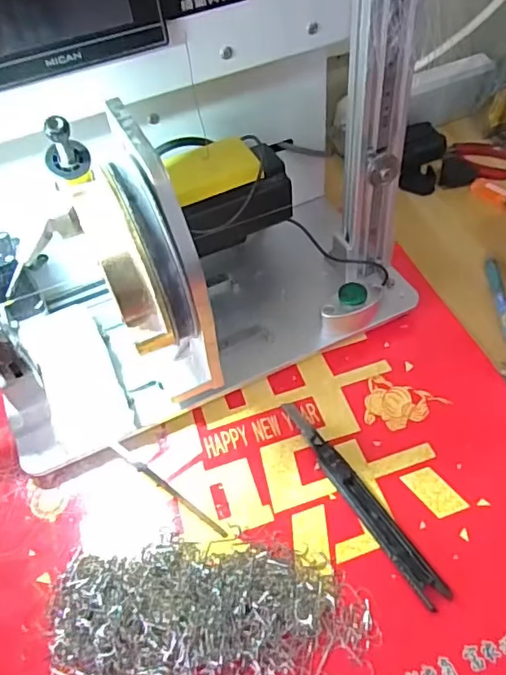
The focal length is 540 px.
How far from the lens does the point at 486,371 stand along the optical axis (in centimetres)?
43.7

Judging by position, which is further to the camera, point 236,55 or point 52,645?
point 236,55

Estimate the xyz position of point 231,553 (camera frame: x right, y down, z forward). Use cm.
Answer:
(-1.4, 14.4, 36.5)

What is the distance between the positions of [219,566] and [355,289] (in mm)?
229

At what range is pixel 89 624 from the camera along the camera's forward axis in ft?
1.117

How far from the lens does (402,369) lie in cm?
44.6

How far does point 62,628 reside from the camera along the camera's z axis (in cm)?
34.3

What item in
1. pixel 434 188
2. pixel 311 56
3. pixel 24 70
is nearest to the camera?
pixel 24 70

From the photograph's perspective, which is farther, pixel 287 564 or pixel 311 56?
pixel 311 56

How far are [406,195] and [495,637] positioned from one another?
426 millimetres

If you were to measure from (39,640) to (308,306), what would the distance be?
317 mm

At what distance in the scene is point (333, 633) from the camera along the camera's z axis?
1.084 feet

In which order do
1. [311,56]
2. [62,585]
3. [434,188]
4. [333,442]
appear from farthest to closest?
[434,188] → [311,56] → [333,442] → [62,585]

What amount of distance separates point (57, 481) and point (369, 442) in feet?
0.778

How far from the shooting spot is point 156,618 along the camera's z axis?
33.5cm

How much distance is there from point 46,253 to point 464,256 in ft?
1.294

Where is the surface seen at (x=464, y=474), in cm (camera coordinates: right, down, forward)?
(15.2, 9.8, 38.6)

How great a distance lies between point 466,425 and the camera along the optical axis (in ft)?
1.348

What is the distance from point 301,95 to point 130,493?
37.3 cm

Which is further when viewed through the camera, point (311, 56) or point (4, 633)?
point (311, 56)

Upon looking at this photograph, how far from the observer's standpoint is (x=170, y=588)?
0.345 m

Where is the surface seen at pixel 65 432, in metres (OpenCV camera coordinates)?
(-0.136, 0.069, 0.400)

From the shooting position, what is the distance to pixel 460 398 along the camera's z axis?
16.74 inches
